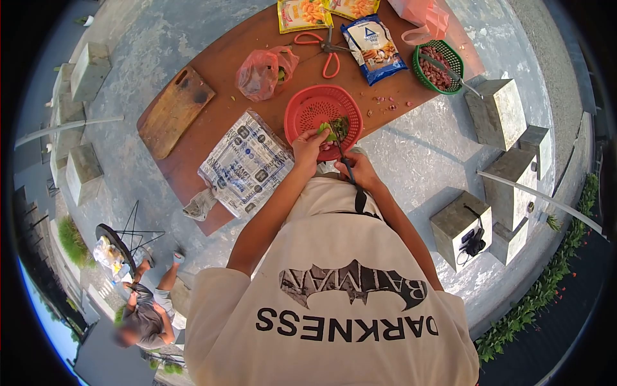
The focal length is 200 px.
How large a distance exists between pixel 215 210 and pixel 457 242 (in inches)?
68.03

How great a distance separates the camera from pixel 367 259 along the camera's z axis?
0.298m

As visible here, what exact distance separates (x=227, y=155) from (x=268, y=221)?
349 millimetres

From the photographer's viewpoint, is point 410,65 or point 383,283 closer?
point 383,283

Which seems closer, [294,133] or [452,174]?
[294,133]

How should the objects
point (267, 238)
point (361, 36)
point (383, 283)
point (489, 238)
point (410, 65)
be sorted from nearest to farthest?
point (383, 283) → point (267, 238) → point (361, 36) → point (410, 65) → point (489, 238)

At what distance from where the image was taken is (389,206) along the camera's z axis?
0.446 metres

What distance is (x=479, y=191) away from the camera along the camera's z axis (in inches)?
63.50

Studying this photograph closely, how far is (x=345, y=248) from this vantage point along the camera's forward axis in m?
0.317

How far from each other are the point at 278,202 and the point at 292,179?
0.201 ft

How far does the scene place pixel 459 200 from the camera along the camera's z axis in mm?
1517

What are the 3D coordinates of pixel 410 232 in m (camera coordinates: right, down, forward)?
(0.221, 0.098, 0.412)

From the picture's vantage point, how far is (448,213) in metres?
1.505

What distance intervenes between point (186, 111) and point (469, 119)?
2083 millimetres

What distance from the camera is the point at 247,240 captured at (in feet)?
1.334

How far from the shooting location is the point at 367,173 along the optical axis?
0.483 m

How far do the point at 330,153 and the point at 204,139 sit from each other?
45.5 centimetres

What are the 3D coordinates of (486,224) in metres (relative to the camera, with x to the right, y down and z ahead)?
(1.530, 0.304, 1.236)

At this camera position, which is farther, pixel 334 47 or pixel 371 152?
pixel 371 152

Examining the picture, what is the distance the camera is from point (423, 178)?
4.945ft

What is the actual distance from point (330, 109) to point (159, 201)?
1761 mm

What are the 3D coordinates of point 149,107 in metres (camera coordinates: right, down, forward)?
(-0.664, -0.334, 0.532)

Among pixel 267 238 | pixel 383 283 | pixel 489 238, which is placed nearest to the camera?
pixel 383 283
